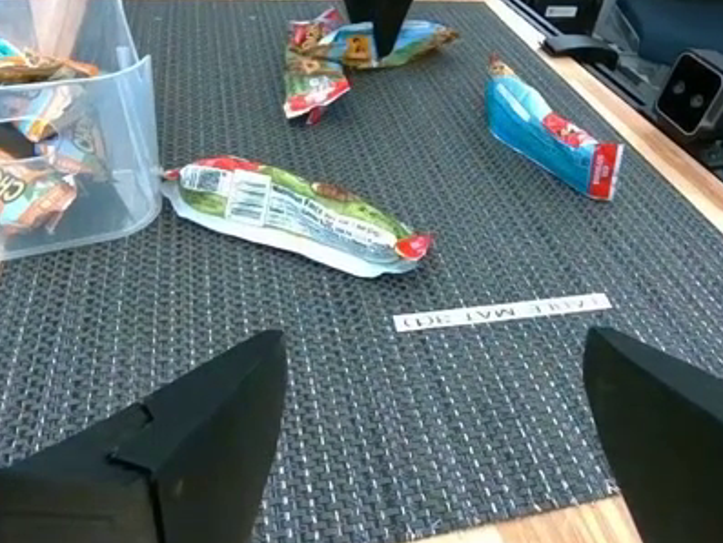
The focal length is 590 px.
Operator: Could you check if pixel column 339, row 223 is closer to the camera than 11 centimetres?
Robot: No.
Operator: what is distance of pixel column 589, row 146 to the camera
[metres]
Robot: 0.320 metres.
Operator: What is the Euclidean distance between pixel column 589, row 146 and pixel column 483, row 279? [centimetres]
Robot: 10.8 centimetres.
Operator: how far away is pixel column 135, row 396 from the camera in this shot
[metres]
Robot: 0.221 metres.
